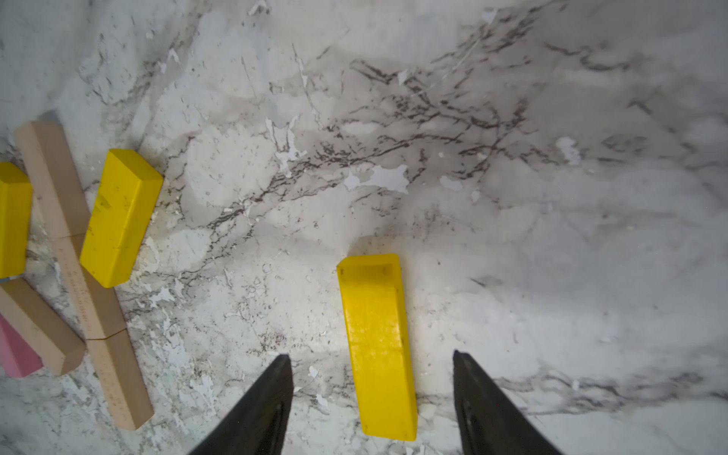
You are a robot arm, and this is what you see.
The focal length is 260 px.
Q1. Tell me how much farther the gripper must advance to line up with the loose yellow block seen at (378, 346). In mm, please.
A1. approximately 27 mm

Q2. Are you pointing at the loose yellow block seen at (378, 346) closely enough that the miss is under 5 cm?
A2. yep

